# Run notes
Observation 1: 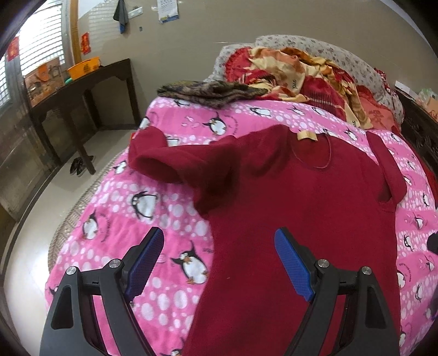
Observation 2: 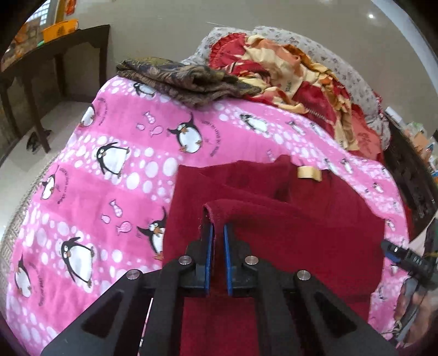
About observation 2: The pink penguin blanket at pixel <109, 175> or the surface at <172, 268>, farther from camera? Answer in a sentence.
For the pink penguin blanket at pixel <109, 175> versus the surface at <172, 268>, the deeper object is the pink penguin blanket at pixel <109, 175>.
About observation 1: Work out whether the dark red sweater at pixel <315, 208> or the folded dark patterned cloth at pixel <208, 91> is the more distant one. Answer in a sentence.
Between the dark red sweater at pixel <315, 208> and the folded dark patterned cloth at pixel <208, 91>, the one lying at greater depth is the folded dark patterned cloth.
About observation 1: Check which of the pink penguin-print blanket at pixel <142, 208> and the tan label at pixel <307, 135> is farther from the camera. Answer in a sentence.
Depth comparison of the pink penguin-print blanket at pixel <142, 208> and the tan label at pixel <307, 135>: the farther is the tan label.
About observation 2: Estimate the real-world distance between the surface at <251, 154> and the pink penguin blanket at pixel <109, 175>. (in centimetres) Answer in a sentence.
Going straight from the surface at <251, 154> to the pink penguin blanket at pixel <109, 175> covers 19.8 cm.
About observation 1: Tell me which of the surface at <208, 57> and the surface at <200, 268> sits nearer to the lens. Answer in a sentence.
In the comparison between the surface at <208, 57> and the surface at <200, 268>, the closer to the camera is the surface at <200, 268>.
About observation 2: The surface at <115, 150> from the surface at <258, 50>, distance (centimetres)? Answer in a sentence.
The 3D distance between the surface at <115, 150> and the surface at <258, 50> comes to 58.2 cm.
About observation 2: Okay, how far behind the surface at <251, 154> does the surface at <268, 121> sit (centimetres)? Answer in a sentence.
Seen from the camera, the surface at <268, 121> lies further off than the surface at <251, 154> by about 5.2 cm.
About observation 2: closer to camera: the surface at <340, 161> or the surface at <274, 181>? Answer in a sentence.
Between the surface at <340, 161> and the surface at <274, 181>, the one that comes first in depth is the surface at <274, 181>.
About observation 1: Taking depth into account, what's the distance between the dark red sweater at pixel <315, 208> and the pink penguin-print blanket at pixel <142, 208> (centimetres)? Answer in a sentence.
The actual distance between the dark red sweater at pixel <315, 208> and the pink penguin-print blanket at pixel <142, 208> is close to 27.8 cm.
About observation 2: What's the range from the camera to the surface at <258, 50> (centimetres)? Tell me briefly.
The scene depth at the surface at <258, 50> is 45.7 cm.
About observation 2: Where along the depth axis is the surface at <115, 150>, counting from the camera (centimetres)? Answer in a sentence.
The surface at <115, 150> lies at roughly 20.3 cm from the camera.
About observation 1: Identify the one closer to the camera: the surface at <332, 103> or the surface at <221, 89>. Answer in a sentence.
In the depth comparison of the surface at <332, 103> and the surface at <221, 89>, the closer one is the surface at <221, 89>.
